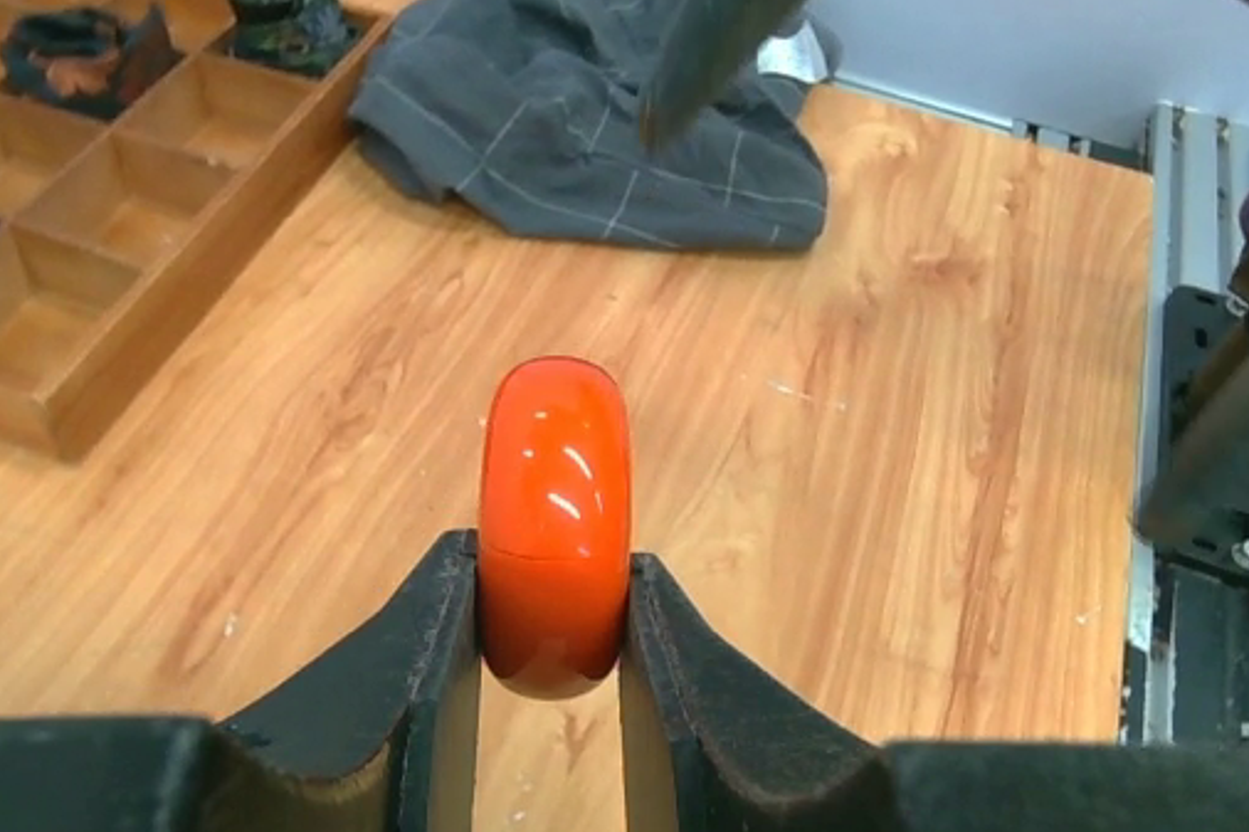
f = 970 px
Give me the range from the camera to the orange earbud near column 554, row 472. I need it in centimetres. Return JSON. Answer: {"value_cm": 12.2}
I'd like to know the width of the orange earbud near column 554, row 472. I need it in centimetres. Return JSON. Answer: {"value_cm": 1.9}
